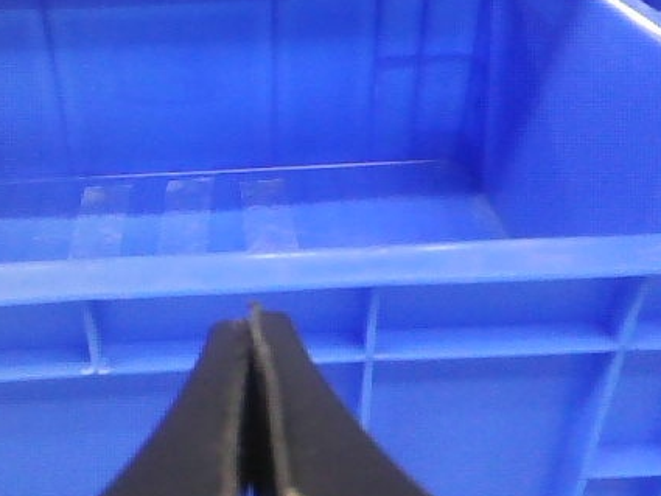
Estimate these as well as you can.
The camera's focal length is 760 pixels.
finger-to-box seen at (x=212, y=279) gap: 5cm
